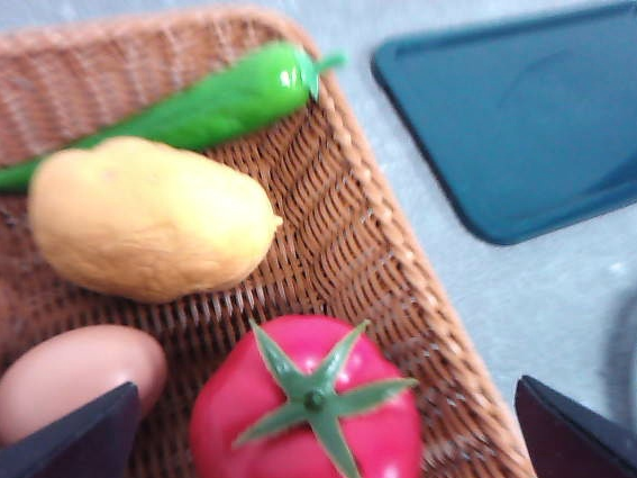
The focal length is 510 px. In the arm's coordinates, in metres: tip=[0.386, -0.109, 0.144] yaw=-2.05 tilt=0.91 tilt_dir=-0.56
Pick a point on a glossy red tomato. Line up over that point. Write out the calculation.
Glossy red tomato: at (307, 440)
Spot straight below the gripper: (320, 428)
Offset right in the picture ≈ -0.004 m
Offset up in the picture ≈ -0.003 m
Picture right, in the arm's axes = (cos(yaw), sin(yaw)) = (cos(-2.05), sin(-2.05)) = (-0.461, -0.887)
Picture up, in the arm's axes = (-sin(yaw), cos(yaw)) = (0.887, -0.461)
Move = offset right * picture right + offset up * picture up = -0.004 * (-0.461, -0.887) + (-0.003) * (0.887, -0.461) = (-0.001, 0.005) m
Target = tip + move = (0.386, -0.109) + (-0.001, 0.005) = (0.385, -0.104) m
Length of the move = sqrt((-0.001)^2 + 0.005^2) = 0.005 m
Lined up before moving (within 0.02 m)? 0.005 < 0.02, so yes
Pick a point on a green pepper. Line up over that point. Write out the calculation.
Green pepper: at (188, 114)
Spot straight below the gripper: (320, 428)
Offset right in the picture ≈ -0.061 m
Offset up in the picture ≈ 0.146 m
Picture right, in the arm's axes = (cos(yaw), sin(yaw)) = (cos(-2.05), sin(-2.05)) = (-0.461, -0.887)
Picture up, in the arm's axes = (-sin(yaw), cos(yaw)) = (0.887, -0.461)
Move = offset right * picture right + offset up * picture up = -0.061 * (-0.461, -0.887) + 0.146 * (0.887, -0.461) = (0.158, -0.013) m
Target = tip + move = (0.386, -0.109) + (0.158, -0.013) = (0.544, -0.122) m
Length of the move = sqrt(0.158^2 + (-0.013)^2) = 0.159 m
Lined up before moving (within 0.02 m)? 0.159 >= 0.02, so no
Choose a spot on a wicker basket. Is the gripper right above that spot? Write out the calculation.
Wicker basket: at (366, 246)
Spot straight below the gripper: (320, 428)
Offset right in the picture ≈ 0.021 m
Offset up in the picture ≈ 0.084 m
Picture right, in the arm's axes = (cos(yaw), sin(yaw)) = (cos(-2.05), sin(-2.05)) = (-0.461, -0.887)
Picture up, in the arm's axes = (-sin(yaw), cos(yaw)) = (0.887, -0.461)
Move = offset right * picture right + offset up * picture up = 0.021 * (-0.461, -0.887) + 0.084 * (0.887, -0.461) = (0.065, -0.057) m
Target = tip + move = (0.386, -0.109) + (0.065, -0.057) = (0.451, -0.166) m
Length of the move = sqrt(0.065^2 + (-0.057)^2) = 0.086 m
Lined up (within 0.02 m)? 0.086 >= 0.02, so no
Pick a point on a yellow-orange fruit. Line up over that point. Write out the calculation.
Yellow-orange fruit: at (146, 219)
Spot straight below the gripper: (320, 428)
Offset right in the picture ≈ -0.065 m
Offset up in the picture ≈ 0.075 m
Picture right, in the arm's axes = (cos(yaw), sin(yaw)) = (cos(-2.05), sin(-2.05)) = (-0.461, -0.887)
Picture up, in the arm's axes = (-sin(yaw), cos(yaw)) = (0.887, -0.461)
Move = offset right * picture right + offset up * picture up = -0.065 * (-0.461, -0.887) + 0.075 * (0.887, -0.461) = (0.096, 0.023) m
Target = tip + move = (0.386, -0.109) + (0.096, 0.023) = (0.482, -0.086) m
Length of the move = sqrt(0.096^2 + 0.023^2) = 0.099 m
Lined up before moving (within 0.02 m)? 0.099 >= 0.02, so no
